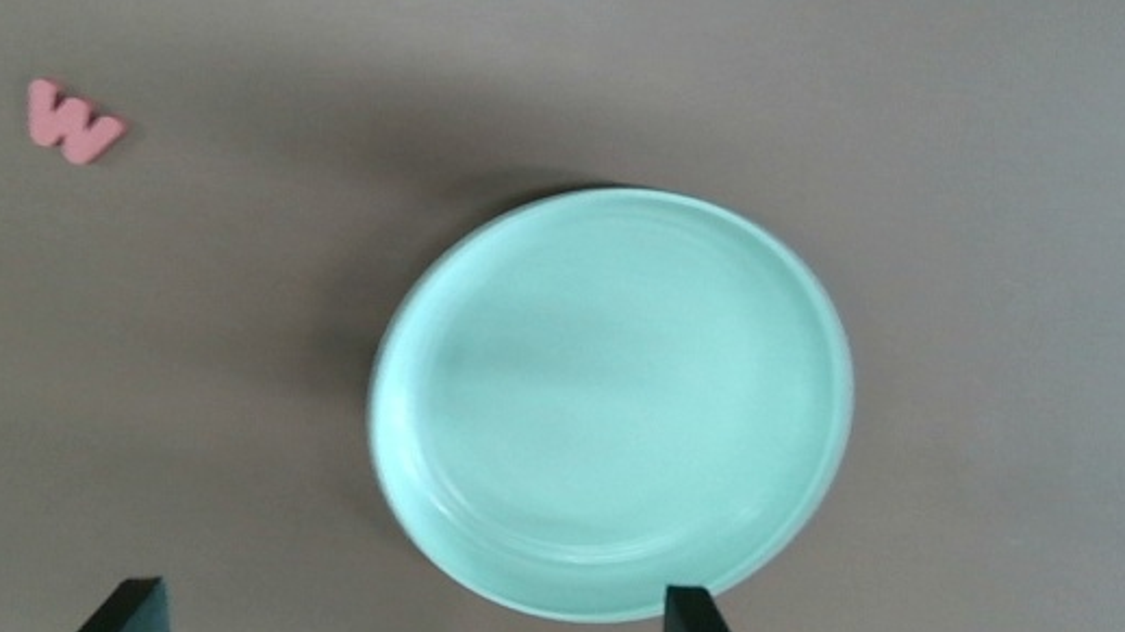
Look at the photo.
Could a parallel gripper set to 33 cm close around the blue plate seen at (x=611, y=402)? Yep
